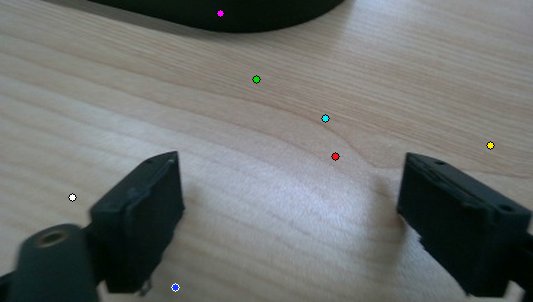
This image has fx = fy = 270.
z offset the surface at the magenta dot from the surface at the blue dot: 3.4 centimetres
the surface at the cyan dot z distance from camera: 11.9 centimetres
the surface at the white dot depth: 10.5 centimetres
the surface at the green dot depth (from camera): 12.6 centimetres
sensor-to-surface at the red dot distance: 11.2 centimetres
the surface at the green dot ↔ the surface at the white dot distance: 9.0 centimetres
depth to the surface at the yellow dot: 11.4 centimetres
